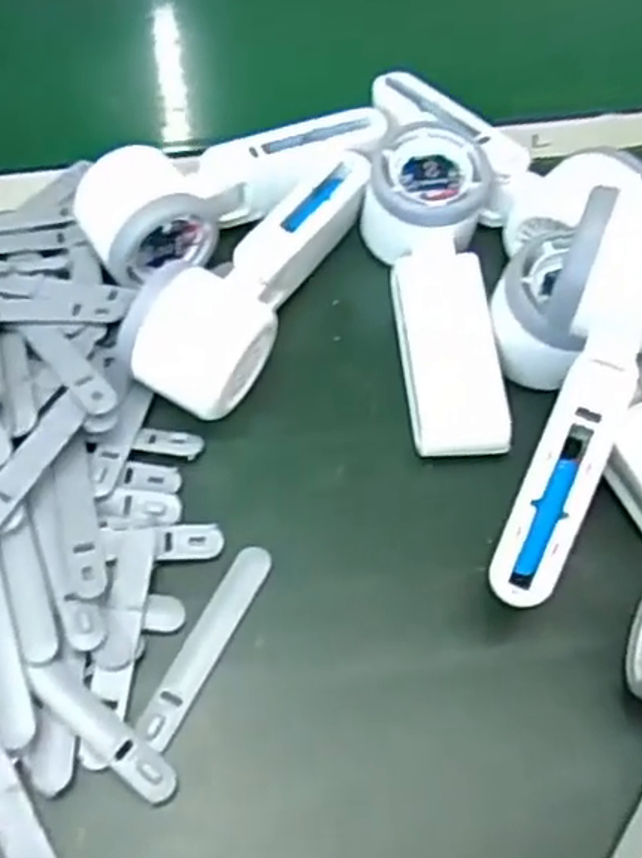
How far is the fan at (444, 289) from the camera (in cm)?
42.8
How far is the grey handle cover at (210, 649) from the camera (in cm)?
35.6
